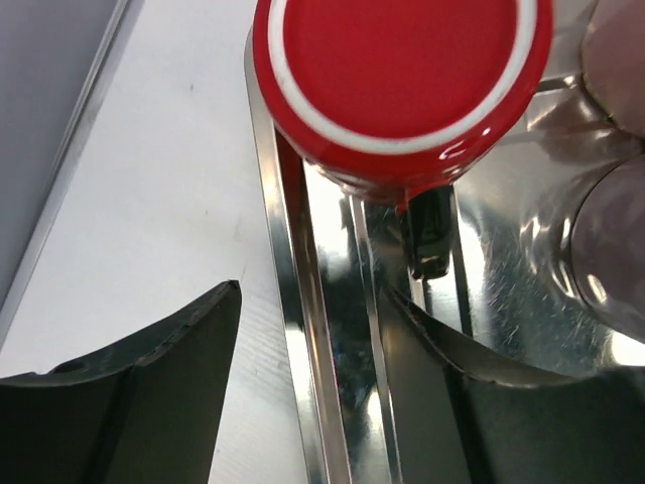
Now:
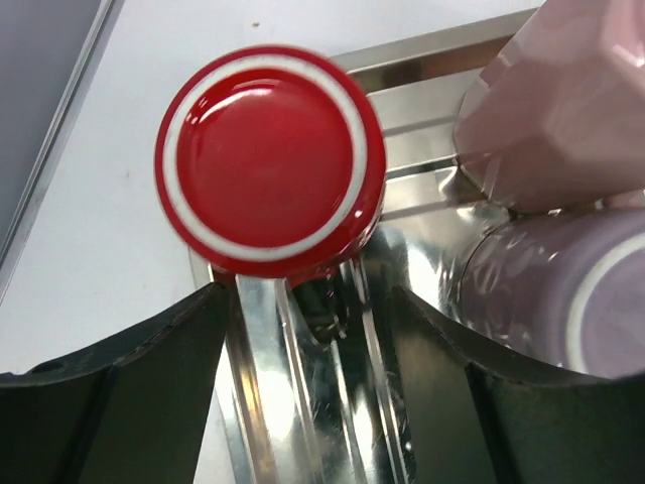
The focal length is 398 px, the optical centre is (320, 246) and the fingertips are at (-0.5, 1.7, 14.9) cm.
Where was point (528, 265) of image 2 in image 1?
out of view
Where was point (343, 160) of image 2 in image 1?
[501, 29]
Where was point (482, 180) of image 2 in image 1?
[613, 101]
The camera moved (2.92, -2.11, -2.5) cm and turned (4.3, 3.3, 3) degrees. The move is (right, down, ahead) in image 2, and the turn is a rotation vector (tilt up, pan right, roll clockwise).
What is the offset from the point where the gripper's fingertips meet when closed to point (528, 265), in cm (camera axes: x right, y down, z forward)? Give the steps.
Match in image 1: out of view, so can't triangulate
Estimated depth: about 14.7 cm
Right of the camera = (x - centre x) * depth / focal length = (528 - 320) * 14.7 / 398 = 7.7 cm
Down from the camera = (y - centre y) * depth / focal length = (265 - 246) * 14.7 / 398 = 0.7 cm
From the fingertips = (right, down, depth) - fingertips = (7.7, 0.7, 14.7) - (-0.5, 1.7, 14.9) = (8.2, -1.0, -0.2) cm
Would the fingertips close on that exact spot? no
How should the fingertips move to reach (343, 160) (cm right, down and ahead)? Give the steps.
Match in image 1: (501, 29)
Lens distortion: small
Without the rotation = (501, 29) rotated by (-4.3, -3.3, -3) degrees = (458, 63)
Disparity in x = 458 - 343 = 115 px
Pixels from centre = 458 - 320 = 138 px
Depth = (focal length * move right - pixels from centre * move ahead) / disparity = (398 * 2.92 - 138 * (-2.5)) / 115 = (1162.16 - (-345)) / 115 = 1507.16 / 115 = 13.1 cm
Right of the camera = (x - centre x) * depth / focal length = (343 - 320) * 13.1 / 398 = 0.8 cm
Down from the camera = (y - centre y) * depth / focal length = (160 - 246) * 13.1 / 398 = -2.8 cm
From the fingertips = (right, down, depth) - fingertips = (0.8, -2.8, 13.1) - (-0.5, 1.7, 14.9) = (1.3, -4.5, -1.8) cm
Would the fingertips close on that exact spot? no
